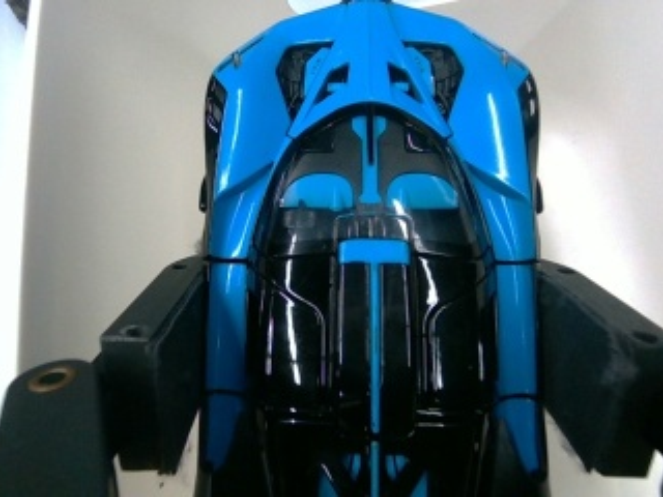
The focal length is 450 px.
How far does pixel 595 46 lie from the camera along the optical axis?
22.1cm

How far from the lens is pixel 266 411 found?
0.07m

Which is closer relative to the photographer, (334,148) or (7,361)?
(334,148)

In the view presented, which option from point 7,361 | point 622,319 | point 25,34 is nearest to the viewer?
point 622,319

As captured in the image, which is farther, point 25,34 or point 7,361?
point 25,34

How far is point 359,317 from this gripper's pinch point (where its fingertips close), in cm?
4.6

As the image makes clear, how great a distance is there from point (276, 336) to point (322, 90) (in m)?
0.04

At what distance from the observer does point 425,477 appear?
67 mm

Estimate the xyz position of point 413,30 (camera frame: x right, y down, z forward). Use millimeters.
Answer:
(15, -41, 85)

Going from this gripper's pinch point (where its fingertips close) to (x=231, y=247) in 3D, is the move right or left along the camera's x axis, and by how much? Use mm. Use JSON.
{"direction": "left", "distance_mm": 23}

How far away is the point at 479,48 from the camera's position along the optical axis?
0.270 feet

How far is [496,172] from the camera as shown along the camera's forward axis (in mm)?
77

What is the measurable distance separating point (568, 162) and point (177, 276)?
7.87 inches

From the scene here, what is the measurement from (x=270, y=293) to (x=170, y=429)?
0.081 ft

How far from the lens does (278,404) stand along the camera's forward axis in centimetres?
6.7

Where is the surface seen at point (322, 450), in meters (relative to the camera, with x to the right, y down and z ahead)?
(-0.001, 0.029, 0.065)

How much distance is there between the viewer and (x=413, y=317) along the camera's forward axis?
0.07 metres

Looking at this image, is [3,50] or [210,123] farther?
[3,50]

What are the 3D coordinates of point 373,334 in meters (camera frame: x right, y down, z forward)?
(0.006, 0.013, 0.066)

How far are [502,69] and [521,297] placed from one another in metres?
0.04

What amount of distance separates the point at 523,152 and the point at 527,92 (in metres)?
0.01

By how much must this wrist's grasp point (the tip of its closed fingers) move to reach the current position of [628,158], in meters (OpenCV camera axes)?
(0.130, -0.048, 0.096)

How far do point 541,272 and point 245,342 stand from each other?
0.05 metres

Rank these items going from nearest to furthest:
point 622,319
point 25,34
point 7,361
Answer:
1. point 622,319
2. point 7,361
3. point 25,34

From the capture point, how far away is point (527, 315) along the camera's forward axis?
2.91 inches

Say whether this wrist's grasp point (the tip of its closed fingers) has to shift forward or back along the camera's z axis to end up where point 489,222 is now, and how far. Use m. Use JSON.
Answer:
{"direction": "back", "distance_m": 0.036}

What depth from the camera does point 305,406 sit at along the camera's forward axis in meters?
0.07
